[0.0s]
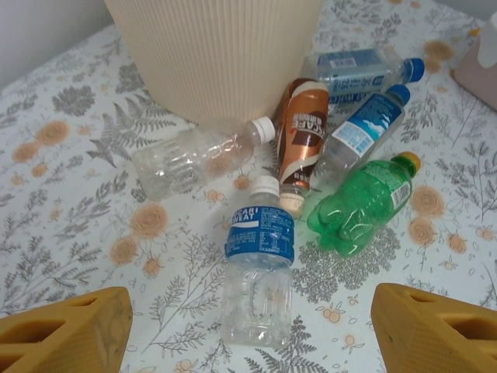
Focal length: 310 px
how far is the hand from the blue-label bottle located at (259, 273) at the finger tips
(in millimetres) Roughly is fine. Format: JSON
{"result_mm": 210}
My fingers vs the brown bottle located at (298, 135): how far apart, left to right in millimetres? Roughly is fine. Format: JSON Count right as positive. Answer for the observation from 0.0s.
{"right_mm": 55}
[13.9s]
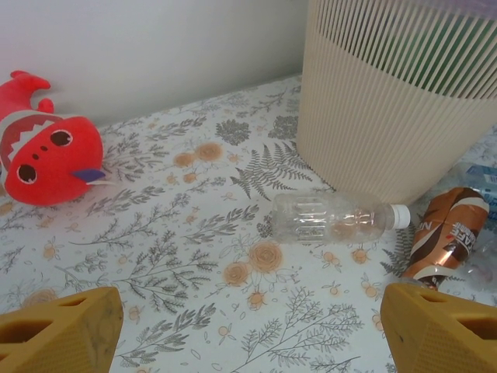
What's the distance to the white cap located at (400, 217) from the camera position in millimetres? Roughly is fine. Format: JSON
{"result_mm": 363}
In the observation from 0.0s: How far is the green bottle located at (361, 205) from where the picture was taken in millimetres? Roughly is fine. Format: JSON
{"result_mm": 288}
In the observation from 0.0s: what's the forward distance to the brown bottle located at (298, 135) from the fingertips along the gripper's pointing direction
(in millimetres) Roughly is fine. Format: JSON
{"result_mm": 263}
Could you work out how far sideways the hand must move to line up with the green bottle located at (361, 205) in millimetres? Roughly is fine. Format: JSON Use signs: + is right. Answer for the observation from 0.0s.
{"right_mm": 106}
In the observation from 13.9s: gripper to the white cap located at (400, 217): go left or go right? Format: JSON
{"result": "right"}
